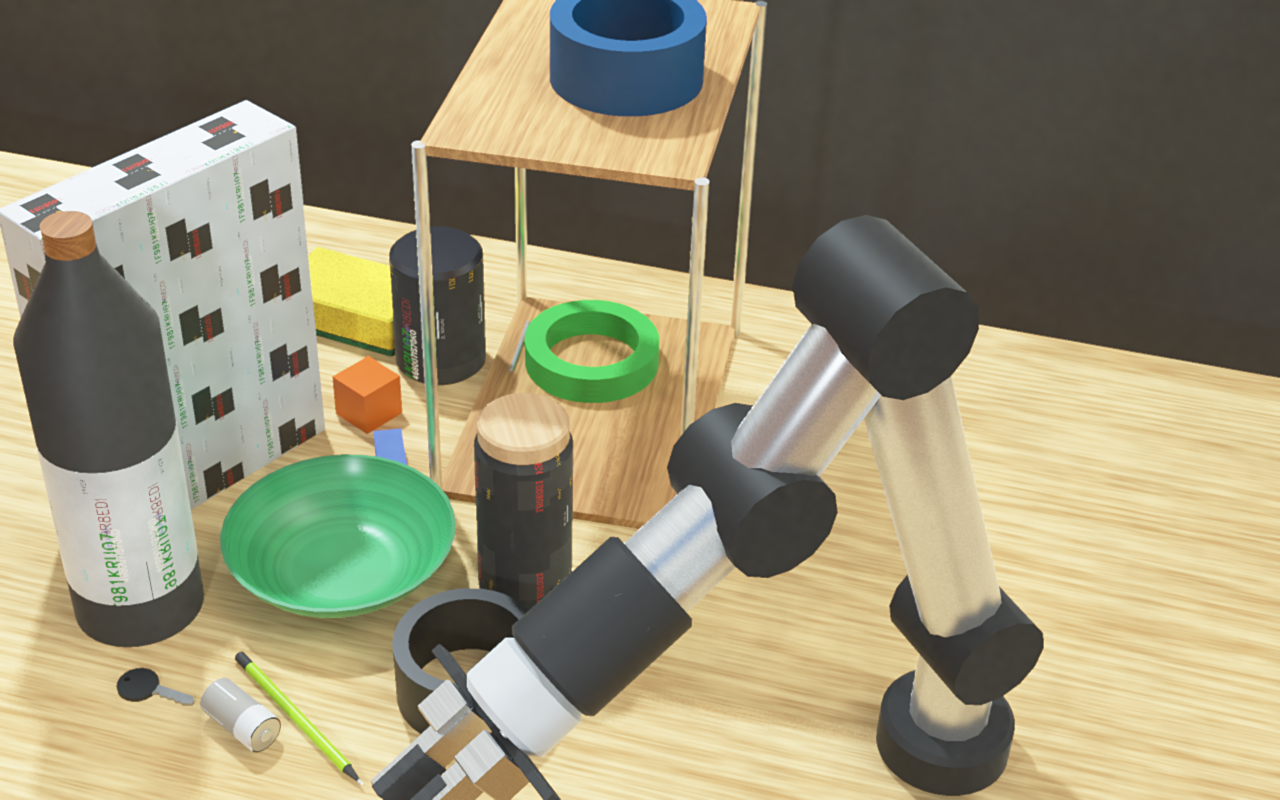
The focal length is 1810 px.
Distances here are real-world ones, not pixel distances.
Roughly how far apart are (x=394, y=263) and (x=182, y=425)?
218 millimetres

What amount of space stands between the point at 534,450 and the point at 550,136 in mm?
205

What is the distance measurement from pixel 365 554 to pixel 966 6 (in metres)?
0.691

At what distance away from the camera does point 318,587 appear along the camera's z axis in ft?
4.170

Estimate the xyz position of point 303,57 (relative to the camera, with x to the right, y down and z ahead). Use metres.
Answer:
(-0.324, -0.330, 1.743)

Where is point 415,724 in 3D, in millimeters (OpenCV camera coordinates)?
(-145, 210, 1172)

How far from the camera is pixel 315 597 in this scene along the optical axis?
1.263 metres

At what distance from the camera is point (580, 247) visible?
1.791 m

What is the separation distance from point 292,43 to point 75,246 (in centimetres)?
72.0

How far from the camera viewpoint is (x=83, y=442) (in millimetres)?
1115

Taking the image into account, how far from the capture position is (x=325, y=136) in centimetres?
179.2

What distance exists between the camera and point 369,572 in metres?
1.284

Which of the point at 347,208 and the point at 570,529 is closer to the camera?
the point at 570,529

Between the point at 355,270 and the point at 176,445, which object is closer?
the point at 176,445

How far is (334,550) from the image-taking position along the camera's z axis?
130.1 centimetres

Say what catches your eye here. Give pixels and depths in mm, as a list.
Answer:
- battery (240, 714): 1150 mm
- key (148, 687): 1193 mm

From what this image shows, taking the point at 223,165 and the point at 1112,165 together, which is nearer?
the point at 223,165

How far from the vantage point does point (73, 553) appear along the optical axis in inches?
46.53
